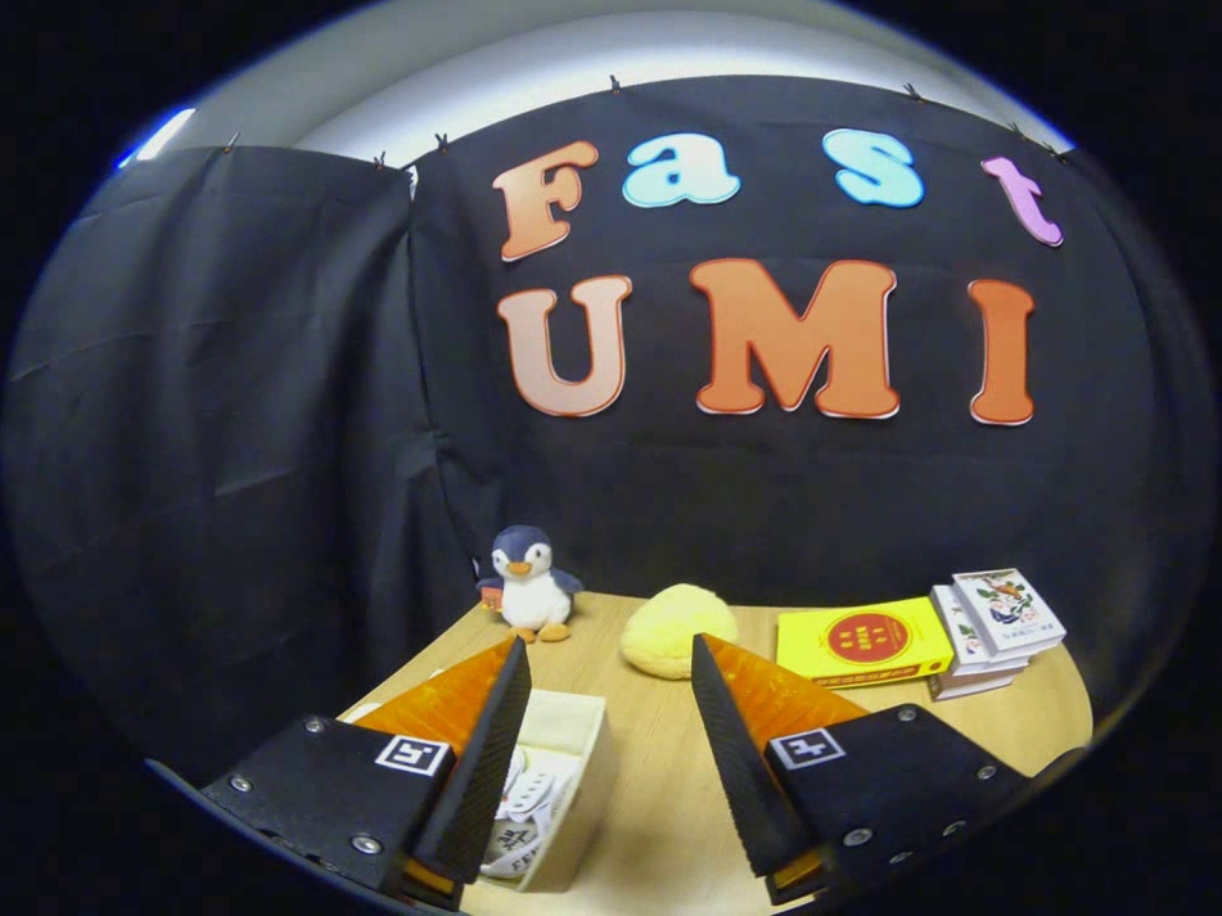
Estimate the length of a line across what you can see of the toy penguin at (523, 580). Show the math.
Physical size: about 13.6 cm
Edges: (494, 572), (572, 596)
Apparent size = sqrt((572 - 494)^2 + (596 - 572)^2) = 82 px
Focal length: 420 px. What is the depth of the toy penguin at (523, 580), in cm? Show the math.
Depth = focal length * physical size / apparent size = 420 * 13.6 / 82 = 69.7 cm
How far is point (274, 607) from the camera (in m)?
0.66
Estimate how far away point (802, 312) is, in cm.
61.7
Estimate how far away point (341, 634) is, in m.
0.82
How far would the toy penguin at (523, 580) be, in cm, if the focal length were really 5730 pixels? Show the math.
Depth = focal length * physical size / apparent size = 5730 * 13.6 / 82 = 950.3 cm
